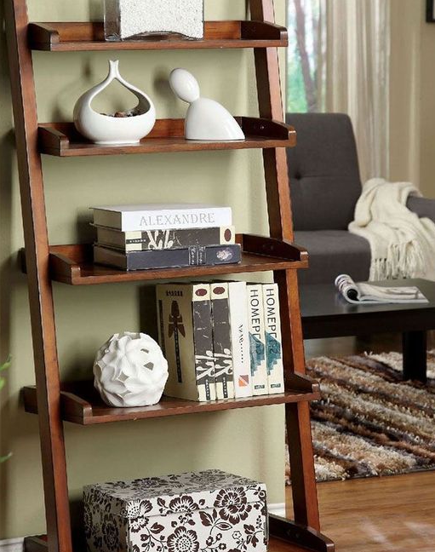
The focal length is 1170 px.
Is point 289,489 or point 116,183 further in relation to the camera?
point 289,489

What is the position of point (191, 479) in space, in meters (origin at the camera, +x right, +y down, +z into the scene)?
(-0.06, 0.47, 2.69)

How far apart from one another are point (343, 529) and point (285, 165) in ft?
3.40

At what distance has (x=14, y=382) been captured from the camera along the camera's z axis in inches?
103

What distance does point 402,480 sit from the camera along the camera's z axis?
3.57m

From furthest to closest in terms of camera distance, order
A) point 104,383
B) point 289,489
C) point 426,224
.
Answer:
point 426,224 > point 289,489 > point 104,383

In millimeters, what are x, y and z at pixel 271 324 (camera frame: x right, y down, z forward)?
(123, 109, 2646)

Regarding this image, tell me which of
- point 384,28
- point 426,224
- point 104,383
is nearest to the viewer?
point 104,383

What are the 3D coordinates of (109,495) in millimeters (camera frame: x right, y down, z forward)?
(-236, 478, 2551)

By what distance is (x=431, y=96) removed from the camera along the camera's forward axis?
307 inches

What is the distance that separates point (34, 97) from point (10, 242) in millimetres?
353

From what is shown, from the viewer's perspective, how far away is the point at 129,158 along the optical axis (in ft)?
8.73

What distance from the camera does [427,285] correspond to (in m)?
4.69

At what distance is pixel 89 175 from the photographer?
2629 mm

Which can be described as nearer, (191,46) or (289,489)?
(191,46)

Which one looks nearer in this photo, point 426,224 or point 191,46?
point 191,46

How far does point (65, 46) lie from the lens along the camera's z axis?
2.34m

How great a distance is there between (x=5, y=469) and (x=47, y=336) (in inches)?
16.4

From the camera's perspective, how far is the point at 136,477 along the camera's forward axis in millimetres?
2767

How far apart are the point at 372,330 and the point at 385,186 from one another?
1.97 m

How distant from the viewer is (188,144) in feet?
8.11

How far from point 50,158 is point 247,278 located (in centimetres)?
58

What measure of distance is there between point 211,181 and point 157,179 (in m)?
0.14
